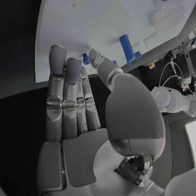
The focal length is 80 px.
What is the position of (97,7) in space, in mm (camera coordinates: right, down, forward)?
(-1, -77, 56)

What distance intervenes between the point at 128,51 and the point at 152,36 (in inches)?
5.12

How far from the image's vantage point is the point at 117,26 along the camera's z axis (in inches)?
3.64

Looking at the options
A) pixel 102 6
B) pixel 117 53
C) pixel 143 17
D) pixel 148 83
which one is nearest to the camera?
pixel 102 6

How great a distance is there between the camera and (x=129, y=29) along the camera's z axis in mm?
105

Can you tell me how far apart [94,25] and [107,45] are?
6.4 centimetres

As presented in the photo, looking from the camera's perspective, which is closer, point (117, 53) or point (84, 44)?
point (84, 44)

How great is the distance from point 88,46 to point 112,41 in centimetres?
5.2

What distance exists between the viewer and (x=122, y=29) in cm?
10.2

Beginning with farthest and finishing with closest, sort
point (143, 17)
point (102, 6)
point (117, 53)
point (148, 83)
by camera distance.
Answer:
point (148, 83), point (117, 53), point (143, 17), point (102, 6)

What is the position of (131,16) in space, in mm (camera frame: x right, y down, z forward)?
(51, -96, 77)

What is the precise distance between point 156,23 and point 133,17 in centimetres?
7.3

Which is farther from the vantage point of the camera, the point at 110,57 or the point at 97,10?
the point at 110,57

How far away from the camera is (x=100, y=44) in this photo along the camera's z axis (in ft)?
0.43

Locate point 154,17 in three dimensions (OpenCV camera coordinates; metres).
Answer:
(0.104, -0.114, 0.078)

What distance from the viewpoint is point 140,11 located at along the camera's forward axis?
0.219 ft

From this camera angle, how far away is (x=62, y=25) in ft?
0.20

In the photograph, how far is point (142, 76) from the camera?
261.3 centimetres

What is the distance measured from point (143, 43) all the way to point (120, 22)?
0.14 metres

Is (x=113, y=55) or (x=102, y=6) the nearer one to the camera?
(x=102, y=6)

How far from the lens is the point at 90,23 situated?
0.07 metres

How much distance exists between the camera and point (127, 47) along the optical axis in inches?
4.24

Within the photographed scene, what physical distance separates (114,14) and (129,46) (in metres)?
0.05
